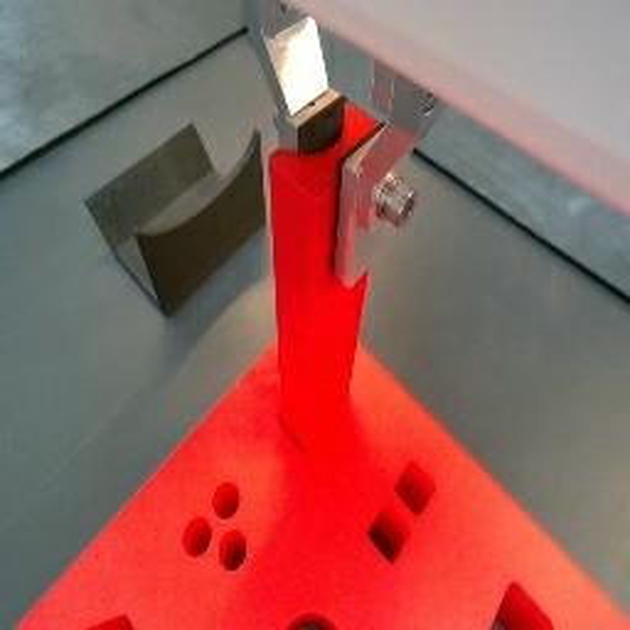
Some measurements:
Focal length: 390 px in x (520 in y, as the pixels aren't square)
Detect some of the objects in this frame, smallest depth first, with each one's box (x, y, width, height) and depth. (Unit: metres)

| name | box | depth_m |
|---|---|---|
| red board with holes | [20, 108, 610, 522] | 0.215 |
| gray curved bracket | [86, 126, 180, 189] | 0.369 |

